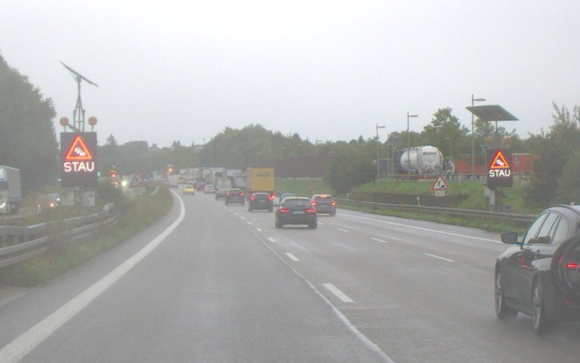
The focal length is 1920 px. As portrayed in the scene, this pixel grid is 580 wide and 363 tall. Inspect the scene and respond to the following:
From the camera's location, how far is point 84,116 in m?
72.0

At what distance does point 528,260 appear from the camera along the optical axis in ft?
62.0

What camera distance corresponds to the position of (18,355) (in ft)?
59.9

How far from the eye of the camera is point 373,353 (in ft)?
61.8

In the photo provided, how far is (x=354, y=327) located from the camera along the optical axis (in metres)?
22.4

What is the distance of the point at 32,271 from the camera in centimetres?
3236

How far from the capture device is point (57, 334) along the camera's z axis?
20.9 metres

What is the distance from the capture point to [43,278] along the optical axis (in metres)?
32.1

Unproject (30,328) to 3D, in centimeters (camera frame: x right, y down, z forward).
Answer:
(-299, 168, 2199)

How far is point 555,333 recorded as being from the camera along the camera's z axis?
18911 millimetres
